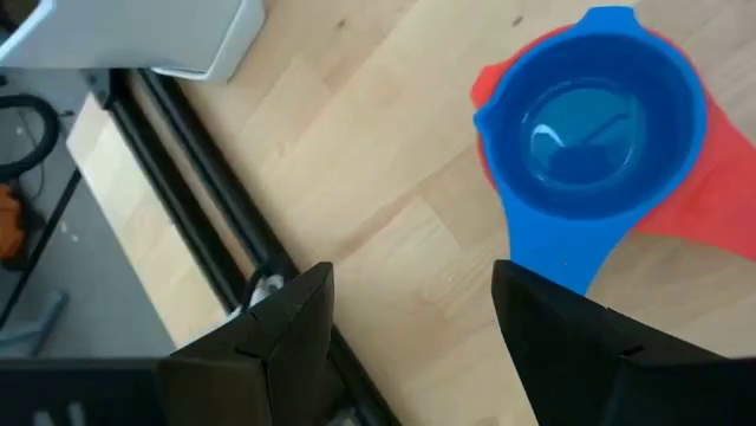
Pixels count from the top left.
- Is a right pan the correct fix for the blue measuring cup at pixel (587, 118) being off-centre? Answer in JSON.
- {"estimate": "yes"}
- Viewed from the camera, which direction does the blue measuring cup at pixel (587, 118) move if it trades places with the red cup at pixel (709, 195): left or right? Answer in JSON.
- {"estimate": "right"}
